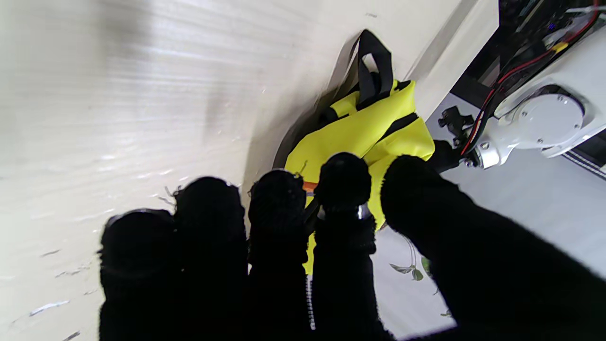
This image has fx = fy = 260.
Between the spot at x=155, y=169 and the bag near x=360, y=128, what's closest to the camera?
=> It looks like the spot at x=155, y=169 is nearer.
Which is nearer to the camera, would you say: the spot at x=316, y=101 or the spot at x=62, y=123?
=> The closer one is the spot at x=62, y=123.
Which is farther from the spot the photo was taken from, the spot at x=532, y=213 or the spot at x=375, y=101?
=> The spot at x=532, y=213 is the farther one.
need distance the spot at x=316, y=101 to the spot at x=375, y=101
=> Around 0.058 meters.
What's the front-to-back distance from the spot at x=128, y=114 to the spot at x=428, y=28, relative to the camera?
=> That's about 0.219 meters.
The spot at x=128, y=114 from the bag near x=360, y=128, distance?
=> Close to 0.186 meters.
